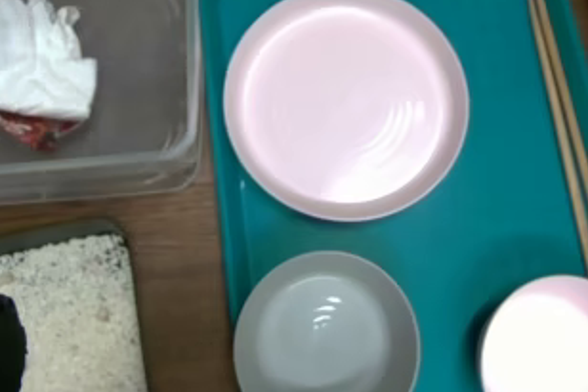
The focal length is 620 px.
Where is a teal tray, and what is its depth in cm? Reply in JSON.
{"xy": [483, 239], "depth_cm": 47.1}
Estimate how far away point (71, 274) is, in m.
0.440
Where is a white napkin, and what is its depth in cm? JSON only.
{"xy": [8, 54], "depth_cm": 42.8}
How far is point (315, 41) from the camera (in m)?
0.497
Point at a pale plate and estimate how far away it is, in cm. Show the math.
Location: (344, 88)
Opposite edges: (260, 18), (430, 188)
Size in the image = sqrt((430 - 260)^2 + (188 - 18)^2) = 240 px
Actual size ≈ 18.4 cm
Distance = focal length * actual size / size in the image = 620 * 18.4 / 240 = 47.5 cm
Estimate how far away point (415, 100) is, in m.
0.490
